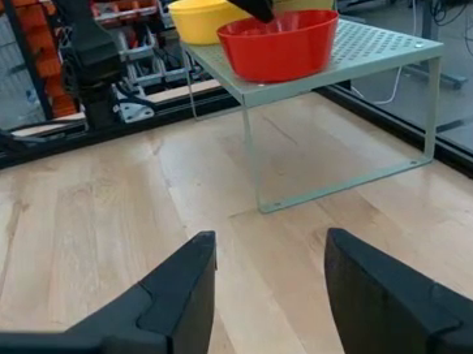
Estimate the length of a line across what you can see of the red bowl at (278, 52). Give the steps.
True size ≈ 10.0 cm
Edges: (227, 56), (332, 38)
Apparent size = √((332 − 227)² + (56 − 38)²) = 107 px
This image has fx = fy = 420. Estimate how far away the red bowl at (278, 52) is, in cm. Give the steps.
Depth = focal length × true size ÷ apparent size = 420 × 10.0 ÷ 107 = 39.3 cm
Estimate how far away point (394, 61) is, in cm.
41.8
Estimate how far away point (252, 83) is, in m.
0.408
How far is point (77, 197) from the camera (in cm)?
55.1
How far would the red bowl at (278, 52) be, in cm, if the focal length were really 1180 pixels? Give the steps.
Depth = focal length × true size ÷ apparent size = 1180 × 10.0 ÷ 107 = 110.3 cm
